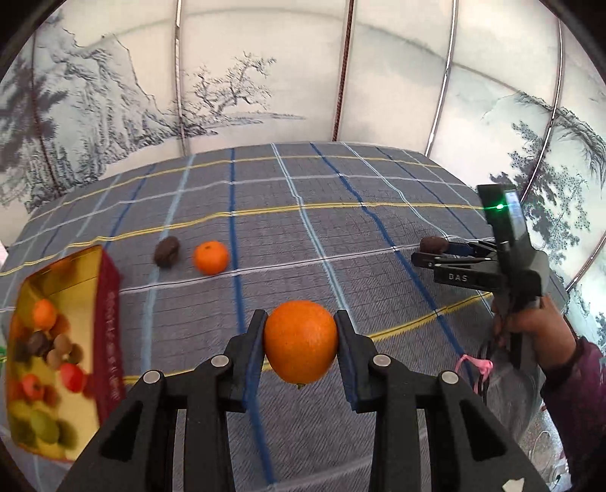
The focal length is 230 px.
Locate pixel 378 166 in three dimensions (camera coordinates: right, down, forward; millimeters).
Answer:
(188, -221, 514)

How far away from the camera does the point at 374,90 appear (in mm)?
618

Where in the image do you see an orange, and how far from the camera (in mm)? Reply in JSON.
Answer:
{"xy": [300, 341], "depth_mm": 90}

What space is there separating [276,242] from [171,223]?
0.542ft

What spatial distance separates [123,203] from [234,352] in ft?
1.425

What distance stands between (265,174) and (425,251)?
12.38 inches

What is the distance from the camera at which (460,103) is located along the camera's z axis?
631 millimetres

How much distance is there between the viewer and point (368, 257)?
0.286 metres

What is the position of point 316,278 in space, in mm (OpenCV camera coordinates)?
(16, 23, 255)

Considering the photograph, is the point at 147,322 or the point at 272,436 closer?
the point at 272,436

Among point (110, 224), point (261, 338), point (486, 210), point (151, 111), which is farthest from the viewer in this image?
point (151, 111)

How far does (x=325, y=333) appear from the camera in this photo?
0.308ft

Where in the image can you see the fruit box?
(57, 341)

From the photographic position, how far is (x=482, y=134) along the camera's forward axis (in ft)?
2.054

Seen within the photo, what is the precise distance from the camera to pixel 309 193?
1.263 ft

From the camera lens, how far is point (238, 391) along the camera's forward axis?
0.206 feet

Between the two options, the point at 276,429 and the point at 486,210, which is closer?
the point at 276,429

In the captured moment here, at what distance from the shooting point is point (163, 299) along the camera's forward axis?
0.218 m

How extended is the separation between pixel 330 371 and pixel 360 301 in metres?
0.085
